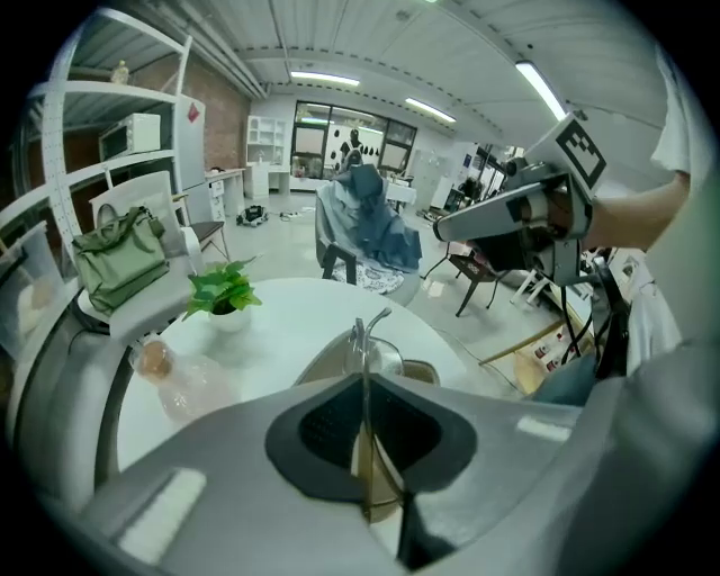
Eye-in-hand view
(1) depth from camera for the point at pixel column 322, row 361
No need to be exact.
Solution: Roughly 145 mm.
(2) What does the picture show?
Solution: A fisheye view of a bright workshop-like room with a round white table holding a potted plant, a chair draped in blue fabric, a green bag on another chair, and a gripper device held up on the right.
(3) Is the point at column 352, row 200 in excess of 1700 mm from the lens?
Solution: nope
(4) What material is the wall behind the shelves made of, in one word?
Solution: Brick
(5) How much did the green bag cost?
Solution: I can't tell the bag's price from the photo.
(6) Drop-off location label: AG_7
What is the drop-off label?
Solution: It's AG_7.
